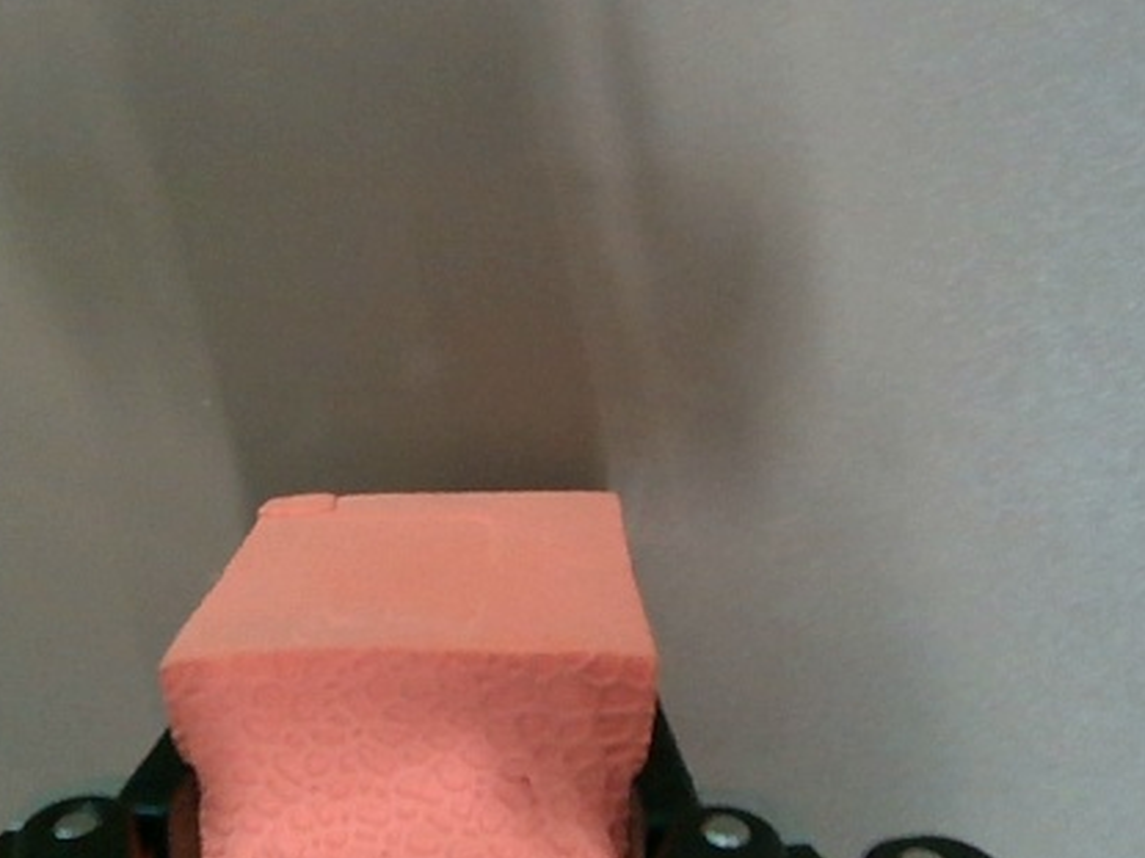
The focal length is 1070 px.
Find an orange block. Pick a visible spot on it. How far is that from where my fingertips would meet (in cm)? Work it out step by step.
Where the fingertips would meet: at (429, 763), depth ≈ 16.4 cm
Orange block: at (412, 677), depth ≈ 12.5 cm
Forward = object depth - fingertip depth = 12.5 - 16.4 = -3.9 cm
Right of the fingertips ≈ 0.0 cm
Down from the fingertips ≈ -2.5 cm
Straight-line distance = sqrt(forward^2 + right^2 + down^2) = sqrt((-3.9)^2 + 0.0^2 + (-2.5)^2) = 4.6 cm
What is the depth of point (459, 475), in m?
0.195
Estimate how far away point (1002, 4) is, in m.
0.149
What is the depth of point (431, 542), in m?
0.160
